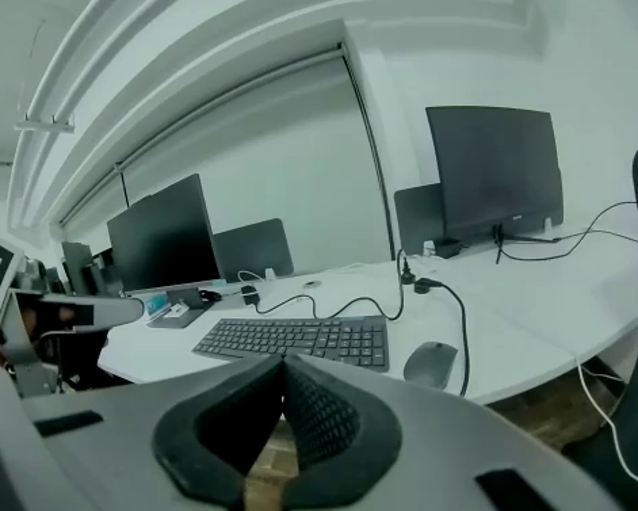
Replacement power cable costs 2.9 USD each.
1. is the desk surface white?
Yes, it's white
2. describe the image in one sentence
A wide-angle view from a gripper over a white office desk with a keyboard, a mouse, black cables and several dark monitors.
3. In three-dimensional space, how far apart are the surface at 302,134 and the surface at 164,254? No need to be exact.
From the surface at 302,134 to the surface at 164,254 it is 81 centimeters.
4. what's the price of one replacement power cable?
2.9 USD
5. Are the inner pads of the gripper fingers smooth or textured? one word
Textured
